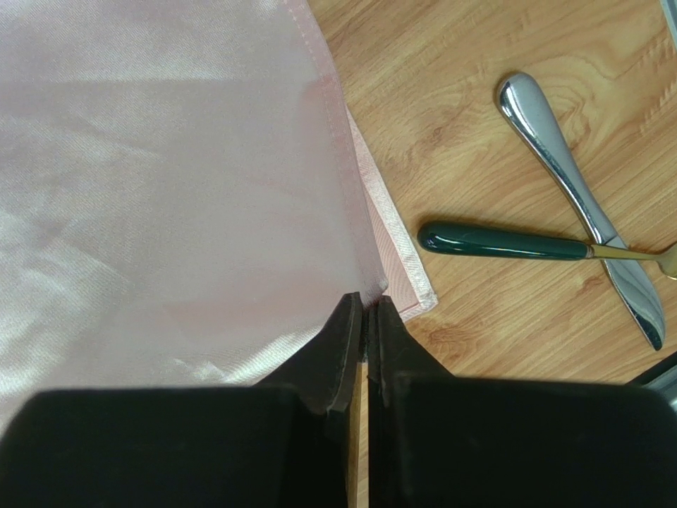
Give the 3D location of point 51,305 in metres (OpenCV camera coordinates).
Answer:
(-0.124, 0.023, 0.203)

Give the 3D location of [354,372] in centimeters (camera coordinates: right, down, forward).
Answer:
(0.3, 2.2, 8.6)

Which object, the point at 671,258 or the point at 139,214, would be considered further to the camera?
the point at 671,258

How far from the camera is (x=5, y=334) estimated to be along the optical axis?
207 mm

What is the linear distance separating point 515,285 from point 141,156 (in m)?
0.18

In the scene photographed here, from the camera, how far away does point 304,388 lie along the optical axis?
0.08 metres

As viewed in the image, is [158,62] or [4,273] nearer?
[158,62]

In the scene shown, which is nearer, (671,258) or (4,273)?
(4,273)

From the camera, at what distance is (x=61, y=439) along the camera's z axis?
0.107 feet

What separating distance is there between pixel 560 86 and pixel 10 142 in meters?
0.22

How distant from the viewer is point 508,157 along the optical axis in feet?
0.64

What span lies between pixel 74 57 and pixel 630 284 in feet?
0.88

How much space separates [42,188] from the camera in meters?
0.18

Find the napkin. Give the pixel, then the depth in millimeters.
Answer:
(130,191), 185 millimeters

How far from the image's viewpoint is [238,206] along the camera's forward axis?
0.19 meters

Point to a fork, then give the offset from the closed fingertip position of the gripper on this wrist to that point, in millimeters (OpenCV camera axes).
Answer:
(596, 252), offset (118, -17, 65)

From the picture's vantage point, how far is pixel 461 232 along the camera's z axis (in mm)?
198

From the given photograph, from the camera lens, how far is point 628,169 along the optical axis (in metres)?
0.20

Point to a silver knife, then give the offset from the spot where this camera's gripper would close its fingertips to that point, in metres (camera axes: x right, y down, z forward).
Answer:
(575, 197), offset (0.102, -0.043, 0.054)

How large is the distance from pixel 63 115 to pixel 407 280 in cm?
15.4
